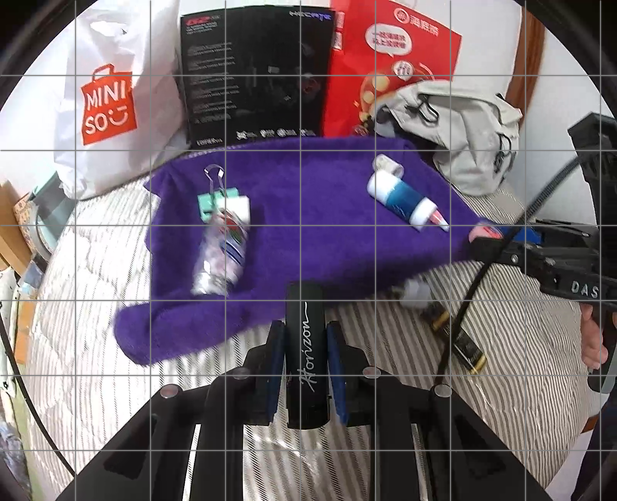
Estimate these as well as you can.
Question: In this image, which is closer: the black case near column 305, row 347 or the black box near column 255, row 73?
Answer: the black case

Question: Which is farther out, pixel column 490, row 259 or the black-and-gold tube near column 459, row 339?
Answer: the black-and-gold tube near column 459, row 339

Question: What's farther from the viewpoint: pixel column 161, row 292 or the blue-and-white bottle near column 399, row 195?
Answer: the blue-and-white bottle near column 399, row 195

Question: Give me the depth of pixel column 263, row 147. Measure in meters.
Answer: 0.264 metres

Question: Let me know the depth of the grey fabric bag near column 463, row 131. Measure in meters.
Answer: 0.246 metres

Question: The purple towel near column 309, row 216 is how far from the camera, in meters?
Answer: 0.236 metres

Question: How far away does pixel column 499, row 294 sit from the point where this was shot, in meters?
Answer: 0.201 metres

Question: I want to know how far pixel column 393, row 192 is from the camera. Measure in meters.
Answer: 0.234 metres

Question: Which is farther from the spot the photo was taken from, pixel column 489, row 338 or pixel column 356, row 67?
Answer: pixel column 356, row 67

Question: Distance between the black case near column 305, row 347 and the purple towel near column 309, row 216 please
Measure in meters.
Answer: 0.155 metres

